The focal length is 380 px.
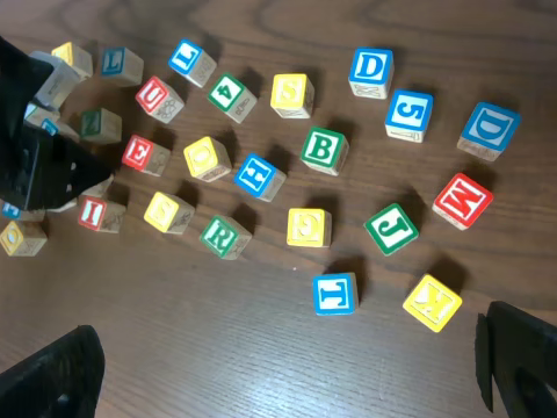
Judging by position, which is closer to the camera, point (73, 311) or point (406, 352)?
point (406, 352)

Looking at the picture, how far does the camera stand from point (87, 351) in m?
0.090

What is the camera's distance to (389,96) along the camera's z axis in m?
0.326

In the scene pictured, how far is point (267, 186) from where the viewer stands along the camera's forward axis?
0.323 metres

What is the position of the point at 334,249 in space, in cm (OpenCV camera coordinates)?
(4.9, 3.4, 32.5)

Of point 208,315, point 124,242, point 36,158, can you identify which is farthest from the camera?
point 124,242

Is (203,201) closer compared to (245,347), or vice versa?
(245,347)

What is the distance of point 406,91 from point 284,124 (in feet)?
0.375

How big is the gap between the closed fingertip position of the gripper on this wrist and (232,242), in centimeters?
23.4

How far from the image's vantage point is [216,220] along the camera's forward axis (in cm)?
33.4

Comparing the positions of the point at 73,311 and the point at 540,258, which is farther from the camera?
the point at 73,311

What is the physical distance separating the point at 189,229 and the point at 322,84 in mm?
189

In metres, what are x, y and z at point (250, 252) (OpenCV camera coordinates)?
(-0.026, 0.040, 0.351)

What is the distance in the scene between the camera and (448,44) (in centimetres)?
31.5

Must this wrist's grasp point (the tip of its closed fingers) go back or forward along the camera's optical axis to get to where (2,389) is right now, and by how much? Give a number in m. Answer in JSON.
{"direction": "back", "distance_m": 0.030}

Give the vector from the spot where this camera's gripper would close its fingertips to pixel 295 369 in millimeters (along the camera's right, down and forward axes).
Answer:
(14, 104, 229)

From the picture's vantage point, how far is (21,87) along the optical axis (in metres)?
0.304

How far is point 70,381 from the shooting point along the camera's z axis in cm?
8.2

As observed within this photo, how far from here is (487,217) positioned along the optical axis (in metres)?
0.288

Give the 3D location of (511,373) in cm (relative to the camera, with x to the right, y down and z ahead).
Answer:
(5.2, 3.7, 8.4)

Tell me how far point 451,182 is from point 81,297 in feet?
1.273

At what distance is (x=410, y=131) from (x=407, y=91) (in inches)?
1.26

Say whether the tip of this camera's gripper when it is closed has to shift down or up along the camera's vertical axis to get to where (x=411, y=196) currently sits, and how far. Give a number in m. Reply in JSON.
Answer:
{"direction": "up", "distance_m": 0.044}

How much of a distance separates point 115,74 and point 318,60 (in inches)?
8.47

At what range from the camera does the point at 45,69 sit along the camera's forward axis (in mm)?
307

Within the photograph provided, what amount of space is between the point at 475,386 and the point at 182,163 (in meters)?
0.323

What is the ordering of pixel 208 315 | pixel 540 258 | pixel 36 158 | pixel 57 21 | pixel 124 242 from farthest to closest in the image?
1. pixel 57 21
2. pixel 124 242
3. pixel 208 315
4. pixel 36 158
5. pixel 540 258
